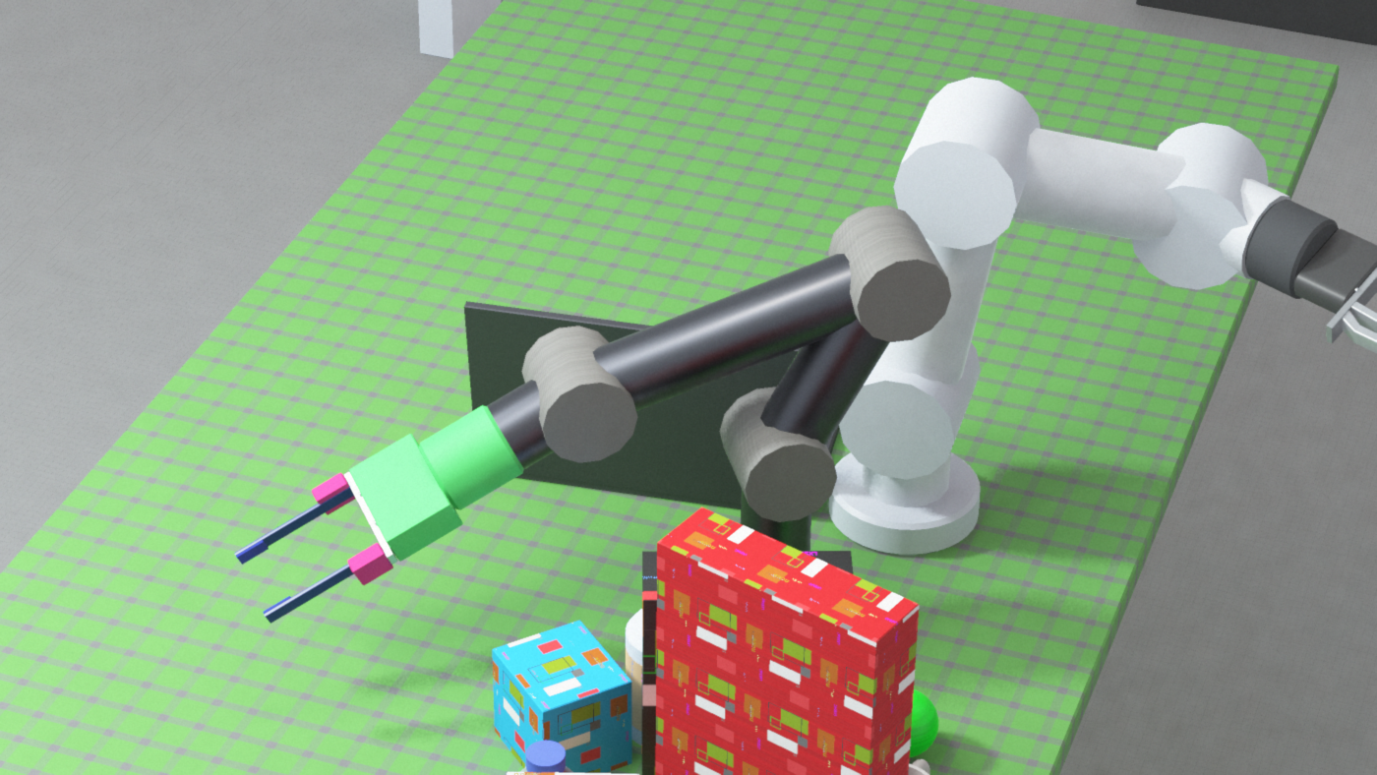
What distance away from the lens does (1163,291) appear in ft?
10.732

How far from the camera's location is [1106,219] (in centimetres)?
277.1

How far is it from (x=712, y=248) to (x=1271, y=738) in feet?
3.667

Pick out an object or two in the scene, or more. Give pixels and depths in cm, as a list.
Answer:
- box (564, 698): 260.2 cm

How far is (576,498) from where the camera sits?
2972 millimetres

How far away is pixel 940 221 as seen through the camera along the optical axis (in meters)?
2.715

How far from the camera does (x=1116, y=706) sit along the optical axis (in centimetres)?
404.7

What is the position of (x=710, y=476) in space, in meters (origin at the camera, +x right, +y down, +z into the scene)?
(0.020, 0.080, 2.939)

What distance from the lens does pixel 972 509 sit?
291.6 cm

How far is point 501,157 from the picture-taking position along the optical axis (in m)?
3.474

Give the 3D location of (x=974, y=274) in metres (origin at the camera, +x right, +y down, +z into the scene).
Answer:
(0.242, -0.095, 2.770)

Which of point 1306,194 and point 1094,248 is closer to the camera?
point 1094,248

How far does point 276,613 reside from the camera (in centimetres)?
265.0

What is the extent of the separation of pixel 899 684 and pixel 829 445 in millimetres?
685

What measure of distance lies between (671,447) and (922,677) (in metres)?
0.328

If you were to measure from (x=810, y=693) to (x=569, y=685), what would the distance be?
0.307 m

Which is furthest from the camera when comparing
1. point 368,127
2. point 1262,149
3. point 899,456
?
point 368,127

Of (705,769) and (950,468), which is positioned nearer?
(705,769)
